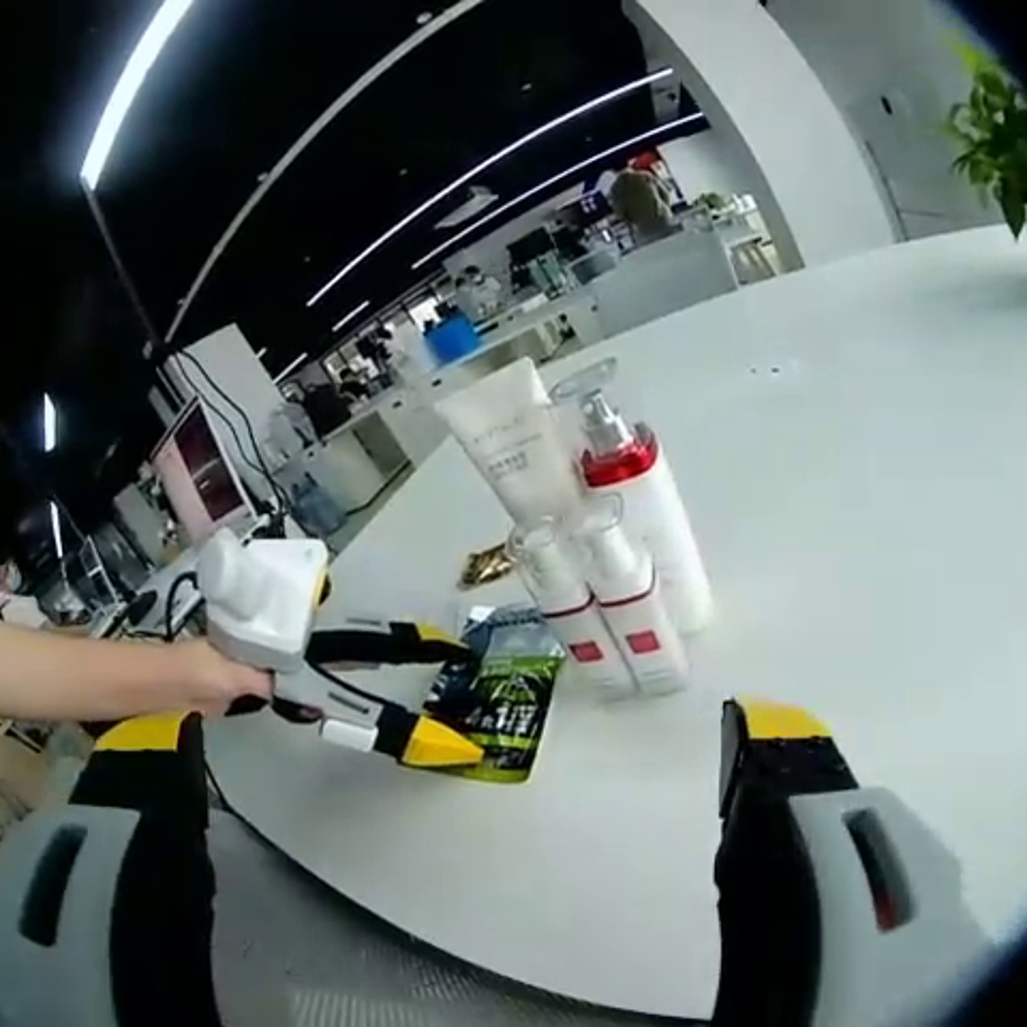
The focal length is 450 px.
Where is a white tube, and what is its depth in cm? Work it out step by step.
Pixel: (499, 418)
Edge pixels: (479, 468), (556, 429)
Apparent span = sqrt((556 - 479)^2 + (468 - 429)^2) = 86 px
Actual span: about 4.6 cm
Distance from the camera = focal length * actual span / apparent span = 450 * 4.6 / 86 = 24.1 cm
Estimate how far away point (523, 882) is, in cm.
16.5
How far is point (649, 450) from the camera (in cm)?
20.0
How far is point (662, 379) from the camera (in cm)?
61.3
